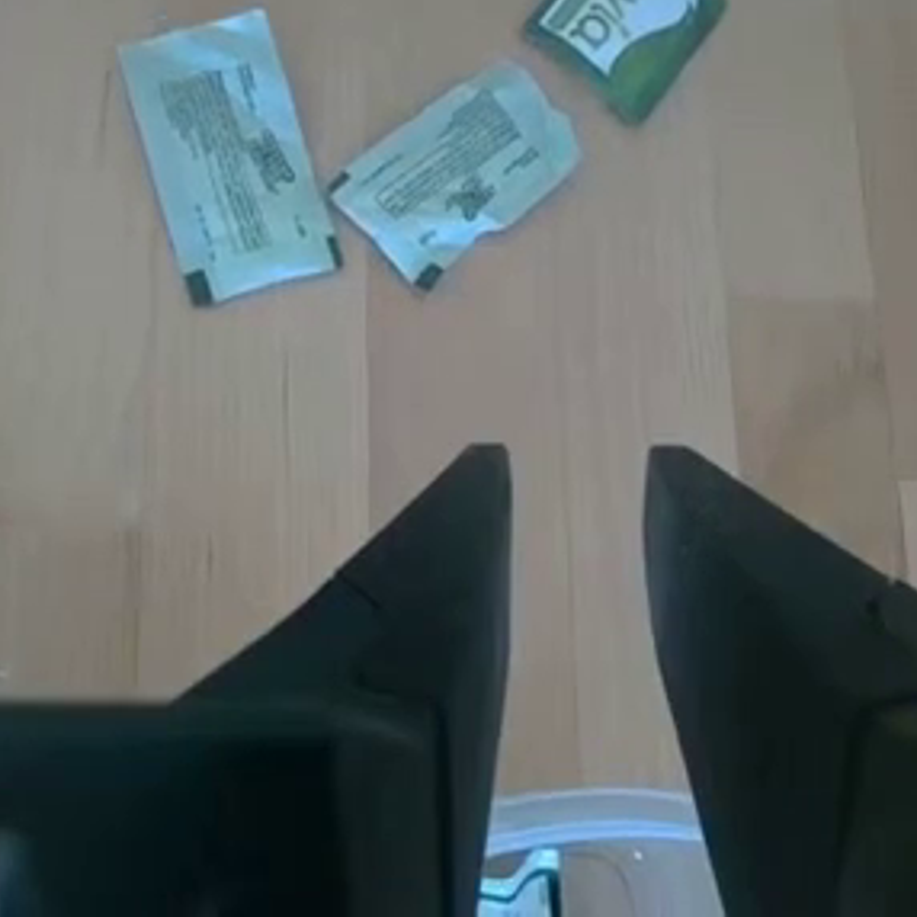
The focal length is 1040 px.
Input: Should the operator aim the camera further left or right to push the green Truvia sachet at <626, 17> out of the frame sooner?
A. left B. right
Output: A.
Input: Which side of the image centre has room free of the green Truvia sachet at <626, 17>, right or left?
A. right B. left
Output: B.
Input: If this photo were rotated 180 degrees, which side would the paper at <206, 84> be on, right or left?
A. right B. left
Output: A.
